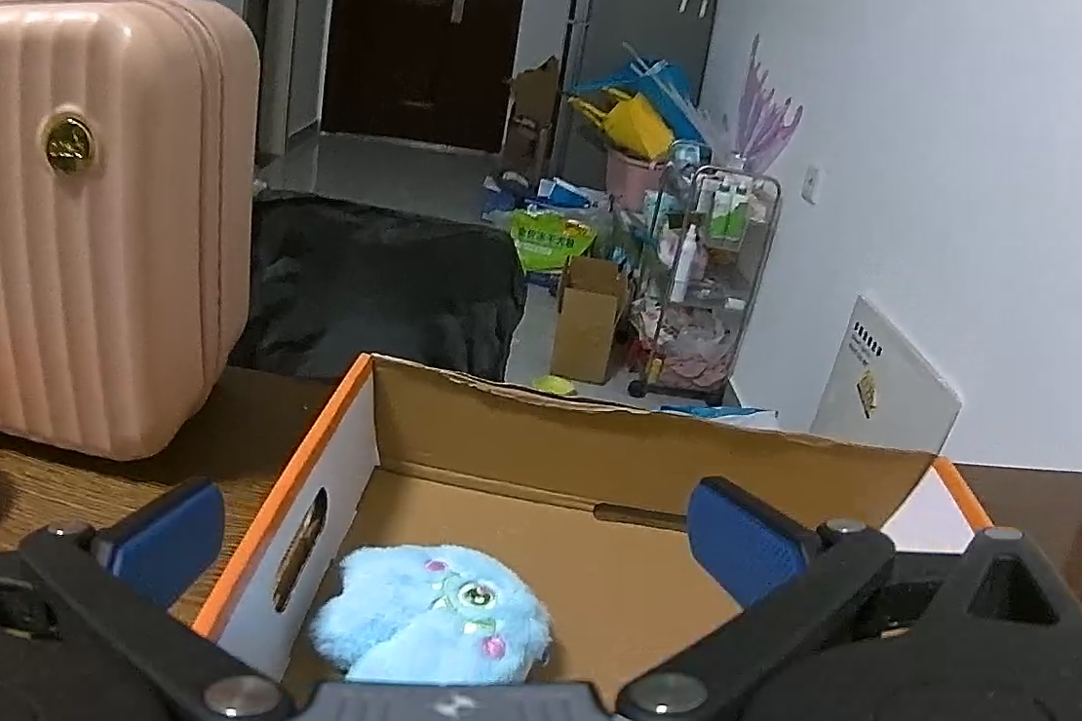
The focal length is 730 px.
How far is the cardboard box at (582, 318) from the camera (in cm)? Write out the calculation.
True size ≈ 17.0 cm
Endpoints: (558, 314), (617, 325)
Apparent size = √((617 - 558)² + (325 - 314)²) = 60 px
Distance from the camera = focal length · true size / apparent size = 730 · 17.0 / 60 = 206.8 cm
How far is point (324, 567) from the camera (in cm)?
31.1
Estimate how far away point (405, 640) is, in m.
0.247
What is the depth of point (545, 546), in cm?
35.5
